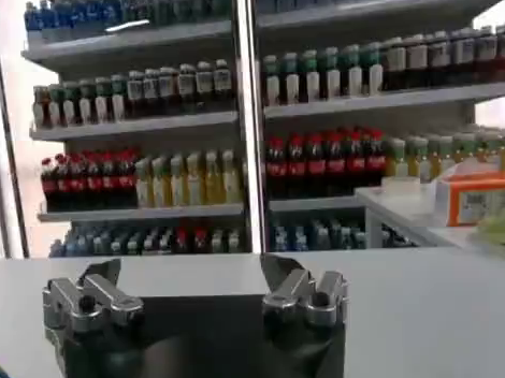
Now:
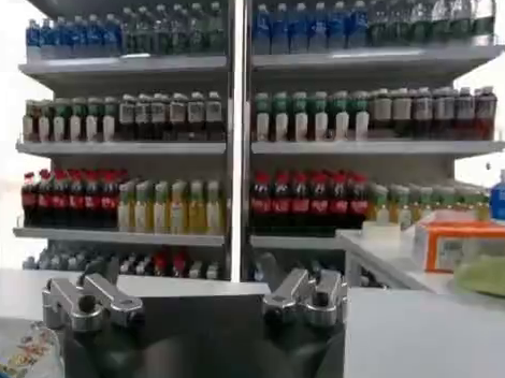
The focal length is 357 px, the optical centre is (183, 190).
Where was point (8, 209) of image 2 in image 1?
[30, 197]
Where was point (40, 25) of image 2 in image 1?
[37, 7]
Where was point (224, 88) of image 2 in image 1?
[230, 54]
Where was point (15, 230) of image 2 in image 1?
[39, 216]
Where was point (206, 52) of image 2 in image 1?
[210, 17]
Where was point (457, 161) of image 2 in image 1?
[477, 105]
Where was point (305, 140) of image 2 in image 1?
[318, 99]
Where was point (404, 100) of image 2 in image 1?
[420, 47]
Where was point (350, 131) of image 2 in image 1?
[364, 86]
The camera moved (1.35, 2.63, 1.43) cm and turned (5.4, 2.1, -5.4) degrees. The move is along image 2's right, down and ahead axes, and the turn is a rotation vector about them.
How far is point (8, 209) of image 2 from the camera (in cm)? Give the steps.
In image 1: (30, 197)
Lens distortion: small
With the camera's turn undone = (30, 197) rotated by (-5.4, -2.1, 5.4) degrees = (12, 216)
Parallax in y = 216 − 209 = 7 px, too small to triangulate
Depth ≈ 216.1 cm
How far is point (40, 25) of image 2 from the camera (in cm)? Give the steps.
In image 1: (37, 7)
Lens distortion: small
With the camera's turn undone = (37, 7) rotated by (-5.4, -2.1, 5.4) degrees = (44, 32)
Parallax in y = 32 − 25 = 7 px, too small to triangulate
Depth ≈ 151.5 cm
